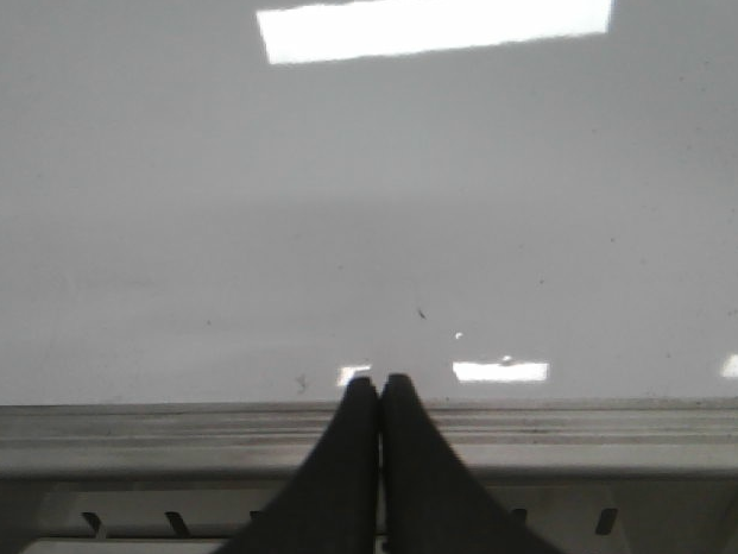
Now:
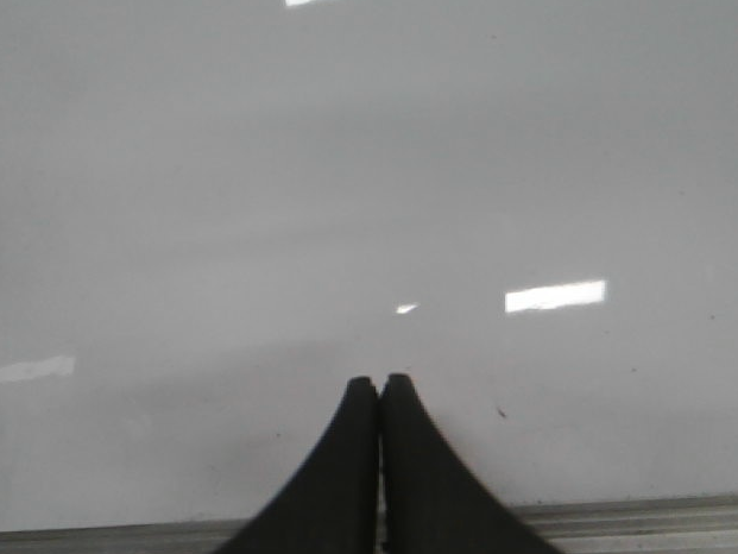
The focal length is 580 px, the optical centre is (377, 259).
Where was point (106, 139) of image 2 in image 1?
[77, 39]
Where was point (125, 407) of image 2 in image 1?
[55, 294]
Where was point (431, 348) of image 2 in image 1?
[363, 262]
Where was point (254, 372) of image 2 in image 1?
[190, 271]
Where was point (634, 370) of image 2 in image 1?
[544, 296]
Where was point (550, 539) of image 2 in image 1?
[453, 432]
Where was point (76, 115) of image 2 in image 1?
[52, 15]
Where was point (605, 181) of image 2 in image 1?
[531, 124]
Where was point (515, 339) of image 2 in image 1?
[440, 259]
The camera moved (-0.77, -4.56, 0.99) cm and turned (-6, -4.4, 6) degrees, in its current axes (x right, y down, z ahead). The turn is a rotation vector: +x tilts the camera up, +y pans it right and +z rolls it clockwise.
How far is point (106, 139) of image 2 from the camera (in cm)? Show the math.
Match in image 1: (77, 39)
Lens distortion: small
Corrected for the turn = (77, 39) rotated by (6, 4.4, -6) degrees = (96, 8)
Parallax in y = 8 - 139 = -131 px
Pixels from centre = 8 - 259 = -251 px
Depth = (focal length · move down - pixels from centre · move ahead) / parallax = (580 · (-4.56) - (-251) · 0.99) / (-131) = (-2644.8 - (-248.49)) / (-131) = -2396.31 / (-131) = 18.3 cm
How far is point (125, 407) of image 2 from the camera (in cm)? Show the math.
Match in image 1: (55, 294)
Lens distortion: small
Corrected for the turn = (55, 294) rotated by (6, 4.4, -6) degrees = (114, 263)
Parallax in y = 263 - 407 = -144 px
Pixels from centre = 263 - 259 = 4 px
Depth = (focal length · move down - pixels from centre · move ahead) / parallax = (580 · (-4.56) - 4 · 0.99) / (-144) = (-2644.8 - 3.96) / (-144) = -2648.76 / (-144) = 18.4 cm
